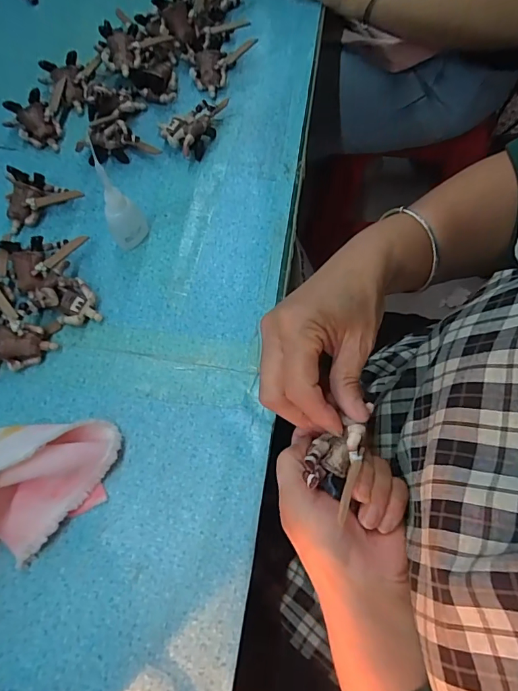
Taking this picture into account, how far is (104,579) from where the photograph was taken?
1.067 ft

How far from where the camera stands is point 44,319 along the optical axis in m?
0.396

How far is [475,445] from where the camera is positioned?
0.224 m

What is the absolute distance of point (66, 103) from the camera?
0.475 m

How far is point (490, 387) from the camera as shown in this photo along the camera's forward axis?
22.7 cm

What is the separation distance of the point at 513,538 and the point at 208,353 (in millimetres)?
261

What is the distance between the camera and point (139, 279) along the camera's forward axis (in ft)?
1.347

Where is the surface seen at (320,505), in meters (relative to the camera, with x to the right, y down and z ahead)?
(0.037, 0.096, 0.263)

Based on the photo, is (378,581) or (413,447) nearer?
(378,581)

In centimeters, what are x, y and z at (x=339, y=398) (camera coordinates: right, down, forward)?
(5.0, 3.3, 27.0)

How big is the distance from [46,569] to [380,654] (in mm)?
243

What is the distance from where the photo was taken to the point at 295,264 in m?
0.987

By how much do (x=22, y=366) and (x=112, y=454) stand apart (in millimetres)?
116

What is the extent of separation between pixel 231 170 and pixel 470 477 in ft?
1.202

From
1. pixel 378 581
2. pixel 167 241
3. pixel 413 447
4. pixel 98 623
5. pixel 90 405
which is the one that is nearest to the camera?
pixel 378 581

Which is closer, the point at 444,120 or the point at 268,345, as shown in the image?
the point at 268,345

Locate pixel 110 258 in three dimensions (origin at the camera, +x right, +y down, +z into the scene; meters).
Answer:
(-0.142, -0.083, 0.418)

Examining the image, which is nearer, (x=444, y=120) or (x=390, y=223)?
(x=390, y=223)

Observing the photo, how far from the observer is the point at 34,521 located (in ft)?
1.058

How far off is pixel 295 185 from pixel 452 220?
165 mm

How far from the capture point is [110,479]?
34.8cm

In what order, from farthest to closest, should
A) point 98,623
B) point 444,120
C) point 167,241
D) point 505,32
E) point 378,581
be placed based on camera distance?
point 444,120 > point 505,32 > point 167,241 > point 98,623 > point 378,581

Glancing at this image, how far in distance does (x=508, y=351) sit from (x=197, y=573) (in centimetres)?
26.2
